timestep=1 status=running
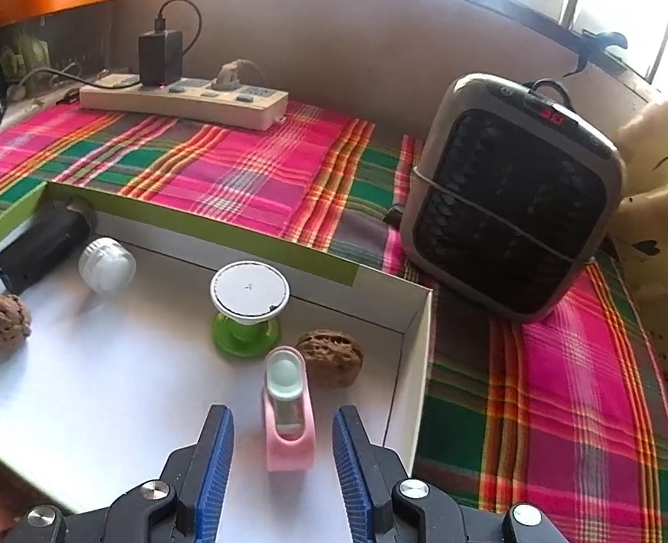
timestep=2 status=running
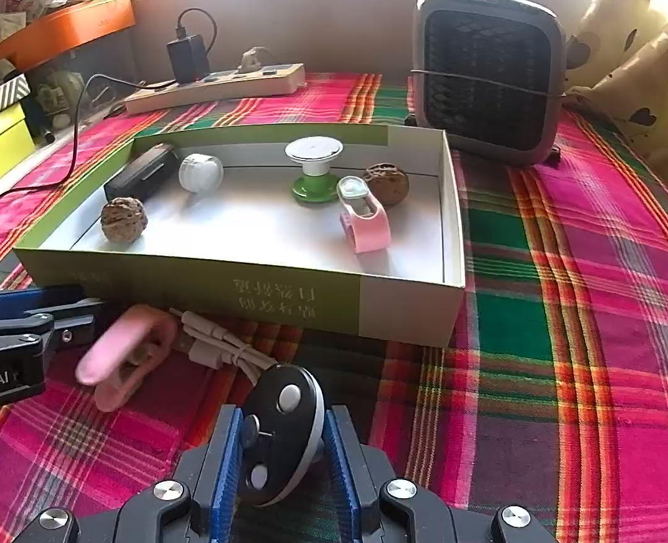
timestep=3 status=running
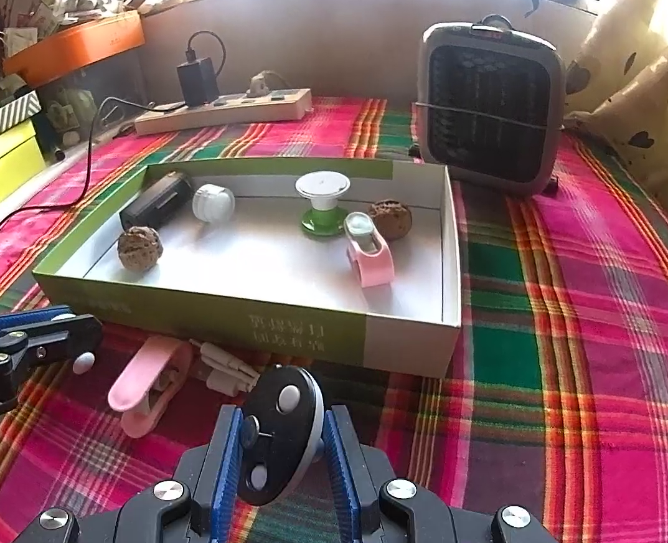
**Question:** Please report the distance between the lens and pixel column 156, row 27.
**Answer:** 57.0cm

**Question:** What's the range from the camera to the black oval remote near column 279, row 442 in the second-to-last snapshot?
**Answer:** 10.2cm

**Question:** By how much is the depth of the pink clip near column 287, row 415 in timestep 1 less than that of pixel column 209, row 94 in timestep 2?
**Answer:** 31.0cm

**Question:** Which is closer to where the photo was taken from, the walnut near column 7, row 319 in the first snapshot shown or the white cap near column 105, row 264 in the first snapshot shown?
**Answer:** the walnut

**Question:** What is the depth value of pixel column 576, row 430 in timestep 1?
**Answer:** 18.5cm

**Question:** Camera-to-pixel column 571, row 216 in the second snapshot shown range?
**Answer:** 22.7cm

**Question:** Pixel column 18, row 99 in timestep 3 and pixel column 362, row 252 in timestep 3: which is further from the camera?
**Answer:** pixel column 18, row 99 in timestep 3

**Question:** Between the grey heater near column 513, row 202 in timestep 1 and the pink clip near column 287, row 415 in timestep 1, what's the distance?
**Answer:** 15.8cm

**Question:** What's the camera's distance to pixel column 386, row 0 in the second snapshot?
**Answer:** 46.8cm

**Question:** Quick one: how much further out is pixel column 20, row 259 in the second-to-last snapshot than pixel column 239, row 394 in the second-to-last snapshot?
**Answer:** 3.3cm

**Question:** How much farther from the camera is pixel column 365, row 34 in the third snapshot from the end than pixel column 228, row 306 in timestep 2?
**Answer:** 27.4cm

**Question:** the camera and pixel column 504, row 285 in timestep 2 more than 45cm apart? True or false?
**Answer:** false

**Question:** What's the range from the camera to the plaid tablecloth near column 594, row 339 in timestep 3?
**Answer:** 17.8cm

